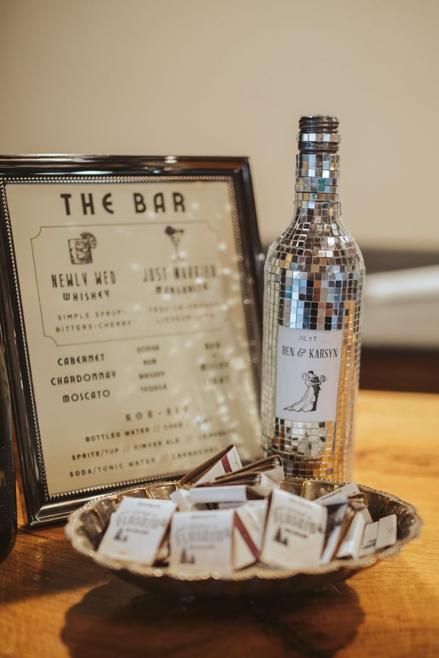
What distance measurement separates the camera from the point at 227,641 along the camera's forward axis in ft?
1.57

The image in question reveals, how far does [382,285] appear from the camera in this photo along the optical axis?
1.40 metres

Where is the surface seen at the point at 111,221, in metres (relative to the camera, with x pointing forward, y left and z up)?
(0.73, 0.13, 0.13)

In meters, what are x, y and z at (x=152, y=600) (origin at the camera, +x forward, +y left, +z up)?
(0.52, 0.06, -0.24)

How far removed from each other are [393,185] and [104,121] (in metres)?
0.62

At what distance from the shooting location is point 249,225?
812 mm

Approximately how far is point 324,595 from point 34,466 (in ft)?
1.08

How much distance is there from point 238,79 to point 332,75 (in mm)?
191

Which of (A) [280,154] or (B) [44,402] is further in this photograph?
(A) [280,154]

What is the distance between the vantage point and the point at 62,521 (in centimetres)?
67

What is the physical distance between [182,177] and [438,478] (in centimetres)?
52

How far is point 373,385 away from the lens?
1.33m

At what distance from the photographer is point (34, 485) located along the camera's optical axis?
2.14ft

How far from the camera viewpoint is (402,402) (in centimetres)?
113

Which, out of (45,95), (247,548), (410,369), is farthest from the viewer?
(410,369)

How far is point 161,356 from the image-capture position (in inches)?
29.8

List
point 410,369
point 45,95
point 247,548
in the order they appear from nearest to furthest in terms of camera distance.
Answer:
point 247,548 < point 45,95 < point 410,369

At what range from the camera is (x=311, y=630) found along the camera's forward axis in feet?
1.62

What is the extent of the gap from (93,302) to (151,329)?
0.26ft

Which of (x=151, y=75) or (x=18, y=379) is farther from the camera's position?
(x=151, y=75)

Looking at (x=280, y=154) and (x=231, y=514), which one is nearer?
(x=231, y=514)

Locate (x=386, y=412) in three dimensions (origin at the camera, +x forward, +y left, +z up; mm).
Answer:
(1077, -299, -150)

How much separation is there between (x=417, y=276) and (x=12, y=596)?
44.8 inches
